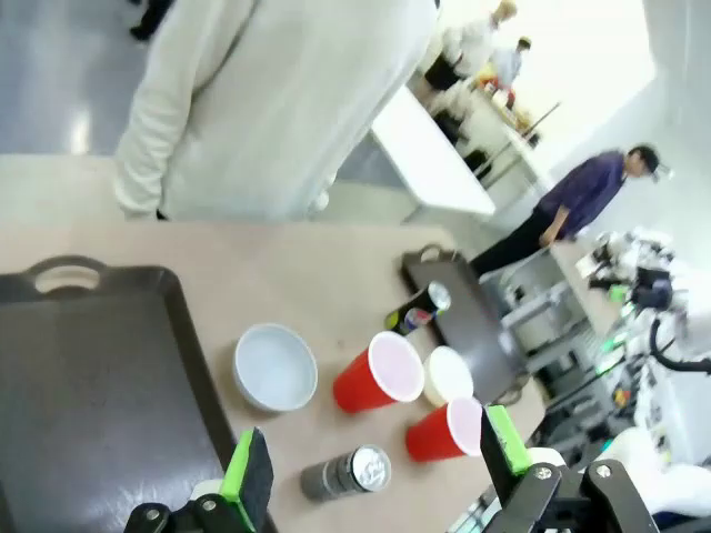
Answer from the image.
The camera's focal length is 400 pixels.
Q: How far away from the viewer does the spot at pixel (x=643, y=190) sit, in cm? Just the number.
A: 374.3
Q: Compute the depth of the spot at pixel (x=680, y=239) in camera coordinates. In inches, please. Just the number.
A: 136.7
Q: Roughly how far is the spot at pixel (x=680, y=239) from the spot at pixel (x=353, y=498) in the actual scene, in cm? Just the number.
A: 487.5
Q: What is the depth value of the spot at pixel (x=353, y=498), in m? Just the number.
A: 0.520
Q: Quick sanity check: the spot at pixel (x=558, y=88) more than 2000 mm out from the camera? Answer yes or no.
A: Yes.
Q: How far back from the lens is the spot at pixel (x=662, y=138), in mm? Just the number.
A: 3573
